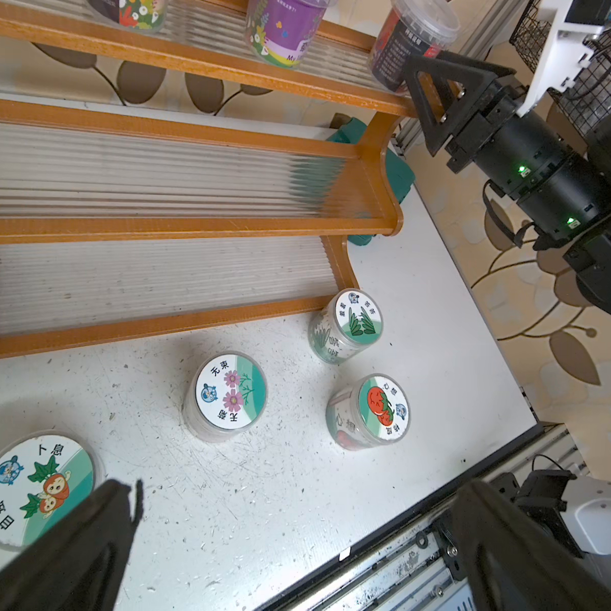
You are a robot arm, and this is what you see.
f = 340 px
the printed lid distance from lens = 273 millimeters.
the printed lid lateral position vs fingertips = 209 millimeters to the left.
